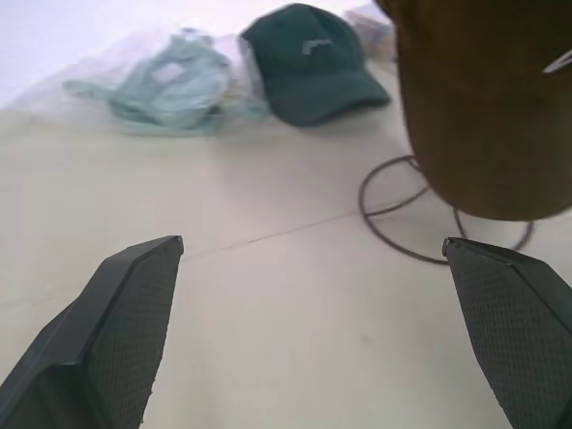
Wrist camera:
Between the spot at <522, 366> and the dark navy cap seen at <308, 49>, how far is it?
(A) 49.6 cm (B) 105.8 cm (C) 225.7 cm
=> (A)
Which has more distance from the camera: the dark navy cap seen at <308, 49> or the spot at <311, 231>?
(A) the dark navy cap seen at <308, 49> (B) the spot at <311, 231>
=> (A)
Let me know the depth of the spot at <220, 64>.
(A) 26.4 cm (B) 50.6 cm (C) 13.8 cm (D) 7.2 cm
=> (B)
